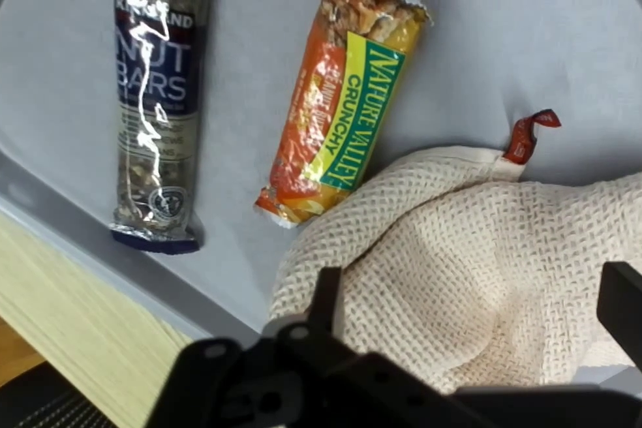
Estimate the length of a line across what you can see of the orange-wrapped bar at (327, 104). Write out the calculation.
Physical span ≈ 4.0 cm
Endpoints: (293, 90), (379, 126)
Span in pixels = sqrt((379 - 293)^2 + (126 - 90)^2) = 93 px
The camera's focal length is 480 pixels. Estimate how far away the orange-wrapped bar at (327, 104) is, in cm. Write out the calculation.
Distance from the camera = focal length * physical span / span in pixels = 480 * 4.0 / 93 = 20.6 cm
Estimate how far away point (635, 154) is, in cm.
23.2
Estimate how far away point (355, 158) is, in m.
0.214
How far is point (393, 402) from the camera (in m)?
0.082
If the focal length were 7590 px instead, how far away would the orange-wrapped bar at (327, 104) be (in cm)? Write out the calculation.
Distance from the camera = focal length * physical span / span in pixels = 7590 * 4.0 / 93 = 326.5 cm
